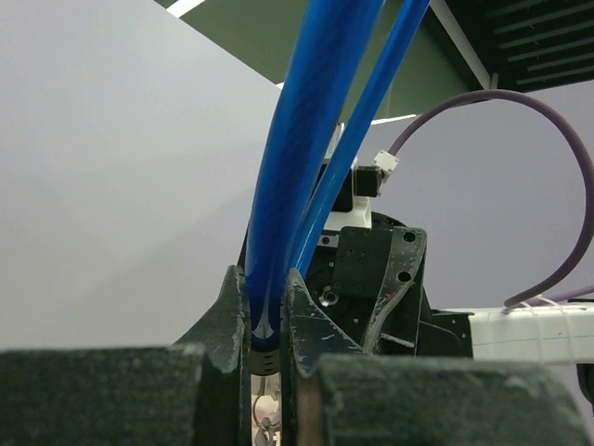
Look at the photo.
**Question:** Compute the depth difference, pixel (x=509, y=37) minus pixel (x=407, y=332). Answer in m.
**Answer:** Behind pixel (x=407, y=332), at a greater camera distance, sits pixel (x=509, y=37), by 2.10 metres.

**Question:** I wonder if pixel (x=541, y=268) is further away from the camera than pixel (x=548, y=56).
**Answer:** No

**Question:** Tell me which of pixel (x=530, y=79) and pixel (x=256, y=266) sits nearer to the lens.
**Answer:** For pixel (x=530, y=79) versus pixel (x=256, y=266), closer to the camera is pixel (x=256, y=266).

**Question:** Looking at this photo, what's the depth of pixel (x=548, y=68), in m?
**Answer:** The distance from the camera to pixel (x=548, y=68) comes out to 2.49 metres.

